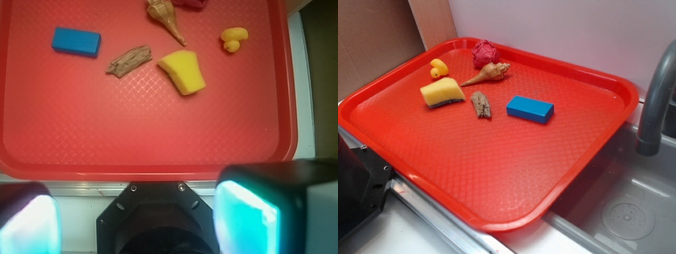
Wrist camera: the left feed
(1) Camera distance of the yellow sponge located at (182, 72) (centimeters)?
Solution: About 26.4 centimeters from the camera.
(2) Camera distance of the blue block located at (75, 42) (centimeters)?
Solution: About 28.5 centimeters from the camera.
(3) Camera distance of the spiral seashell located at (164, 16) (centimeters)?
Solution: About 28.5 centimeters from the camera.
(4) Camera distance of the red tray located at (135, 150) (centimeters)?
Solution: About 28.7 centimeters from the camera.
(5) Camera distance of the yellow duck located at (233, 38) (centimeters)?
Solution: About 27.9 centimeters from the camera.
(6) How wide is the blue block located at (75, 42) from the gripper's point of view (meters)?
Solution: 0.032 meters or so.
